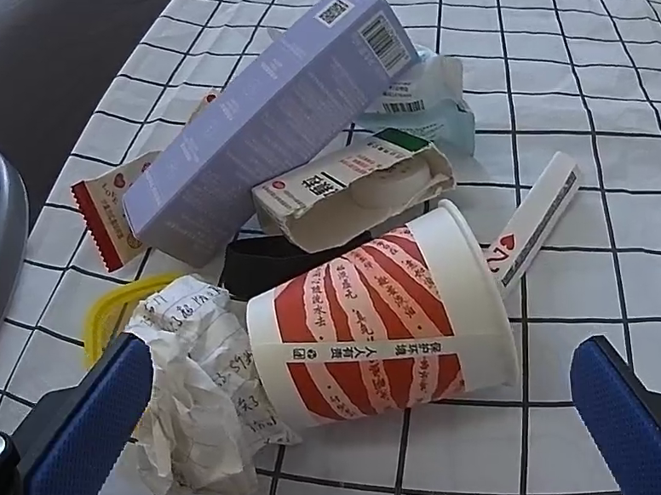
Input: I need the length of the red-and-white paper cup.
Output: I'd guess 3.2 in.
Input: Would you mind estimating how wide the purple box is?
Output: The purple box: about 2.0 in.
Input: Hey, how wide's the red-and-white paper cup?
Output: Roughly 2.2 in.
